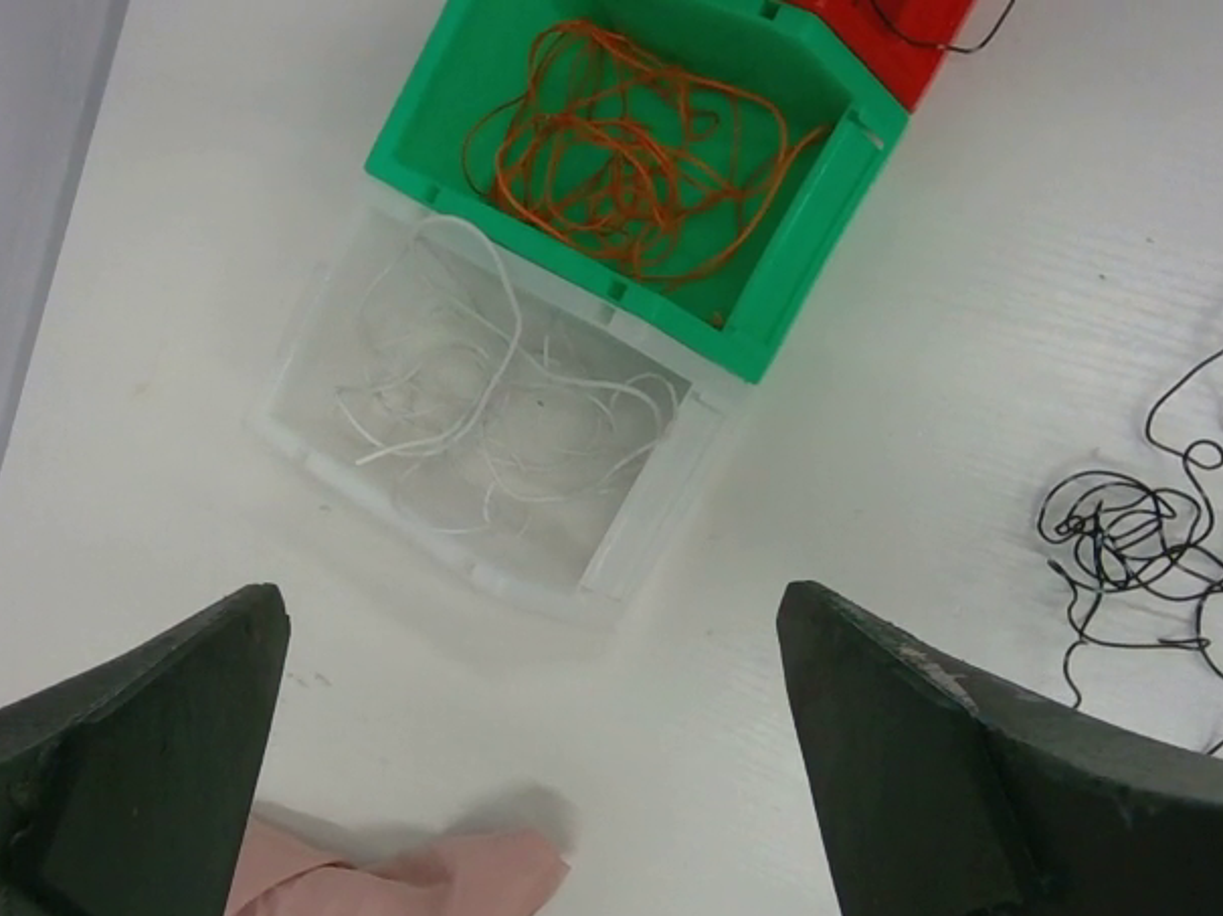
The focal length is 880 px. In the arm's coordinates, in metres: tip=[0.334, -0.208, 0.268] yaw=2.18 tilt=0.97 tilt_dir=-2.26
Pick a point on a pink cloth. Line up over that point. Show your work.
Pink cloth: at (429, 910)
Spot straight below the gripper: (741, 546)
Error right in the image ~ -0.130 m
Error up in the image ~ -0.160 m
Image right, in the arm's axes = (cos(yaw), sin(yaw)) = (cos(2.18), sin(2.18)) = (-0.572, 0.820)
Image up, in the arm's axes = (-sin(yaw), cos(yaw)) = (-0.820, -0.572)
Move = error right * image right + error up * image up = -0.130 * (-0.572, 0.820) + (-0.160) * (-0.820, -0.572) = (0.206, -0.015) m
New position = tip + move = (0.334, -0.208) + (0.206, -0.015) = (0.540, -0.223) m
Length of the move = sqrt(0.206**2 + (-0.015)**2) = 0.207 m
Lined up before moving (within 0.02 m)? 0.207 >= 0.02, so no
